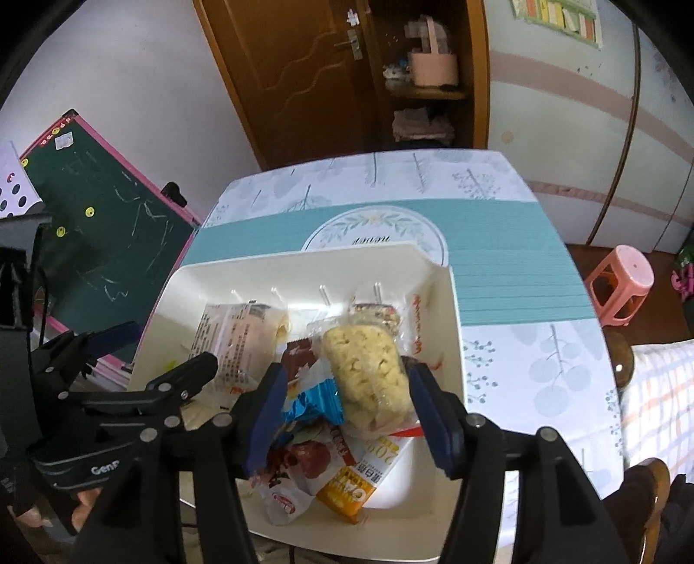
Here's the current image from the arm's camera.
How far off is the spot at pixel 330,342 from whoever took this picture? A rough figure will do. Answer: 203mm
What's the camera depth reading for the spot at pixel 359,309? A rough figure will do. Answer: 254mm
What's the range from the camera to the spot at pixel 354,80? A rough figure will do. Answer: 1062mm
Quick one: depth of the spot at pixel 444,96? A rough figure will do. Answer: 679mm
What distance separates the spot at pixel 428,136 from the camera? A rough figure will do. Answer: 967mm
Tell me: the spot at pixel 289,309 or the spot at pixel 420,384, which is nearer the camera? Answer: the spot at pixel 420,384
